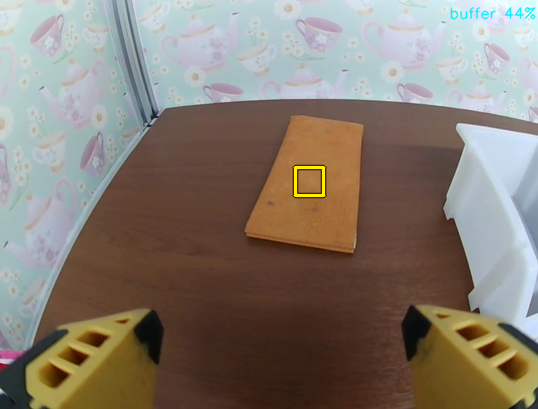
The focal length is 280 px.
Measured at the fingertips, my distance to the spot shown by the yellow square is 173 mm.
